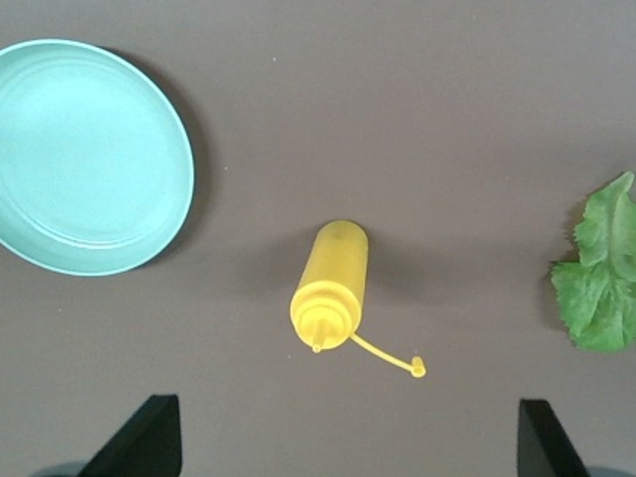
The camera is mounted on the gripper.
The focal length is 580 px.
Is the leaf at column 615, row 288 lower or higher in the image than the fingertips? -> Higher.
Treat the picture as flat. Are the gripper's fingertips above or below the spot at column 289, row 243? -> Below.
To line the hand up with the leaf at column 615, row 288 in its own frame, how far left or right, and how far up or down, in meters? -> Right 0.218 meters / down 0.060 meters.
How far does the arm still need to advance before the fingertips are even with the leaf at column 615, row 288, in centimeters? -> 35.3 centimeters.
